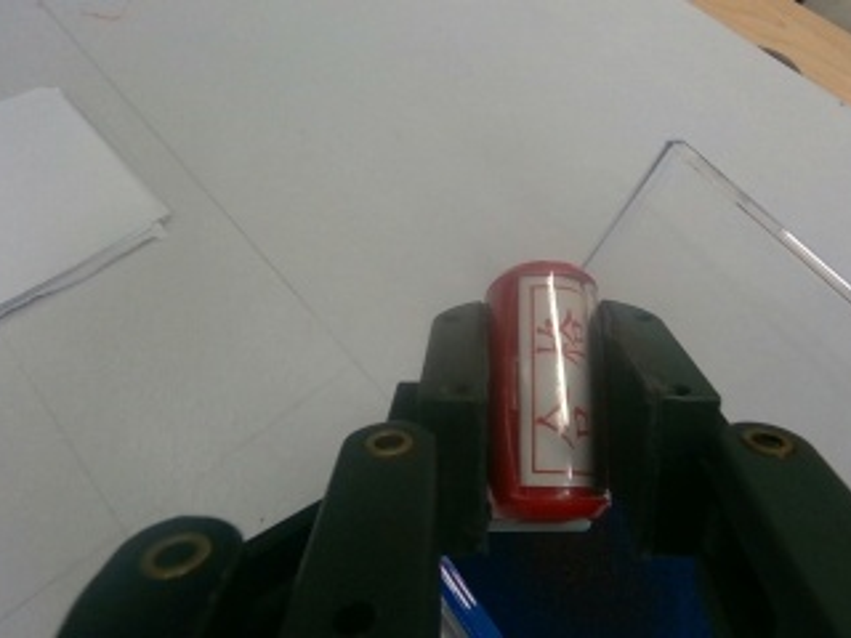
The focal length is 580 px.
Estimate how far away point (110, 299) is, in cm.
22.2
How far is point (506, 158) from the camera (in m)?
0.28
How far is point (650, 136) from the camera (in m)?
0.29
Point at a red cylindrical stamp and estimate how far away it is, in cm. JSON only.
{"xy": [543, 471], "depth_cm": 9.0}
